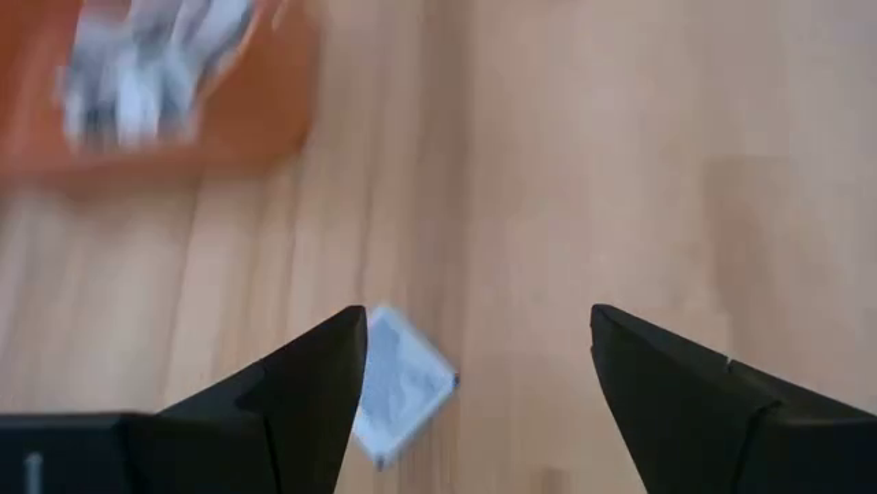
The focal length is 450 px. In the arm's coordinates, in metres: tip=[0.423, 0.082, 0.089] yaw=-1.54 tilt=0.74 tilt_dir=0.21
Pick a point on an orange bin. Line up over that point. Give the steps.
Orange bin: pixel (256, 98)
Going straight down, the gripper lands at: (498, 370)
Error right in the picture: about -0.091 m
Error up in the picture: about 0.102 m
Picture right, in the arm's axes = (cos(yaw), sin(yaw)) = (cos(-1.54), sin(-1.54)) = (0.031, -1.000)
Picture up, in the arm's axes = (-sin(yaw), cos(yaw)) = (1.000, 0.031)
Move = error right * picture right + error up * picture up = -0.091 * (0.031, -1.000) + 0.102 * (1.000, 0.031) = (0.099, 0.094) m
New position = tip + move = (0.423, 0.082) + (0.099, 0.094) = (0.522, 0.176) m
Length of the move = sqrt(0.099^2 + 0.094^2) = 0.137 m
Lined up to begin with (within 0.02 m)? 0.137 >= 0.02, so no
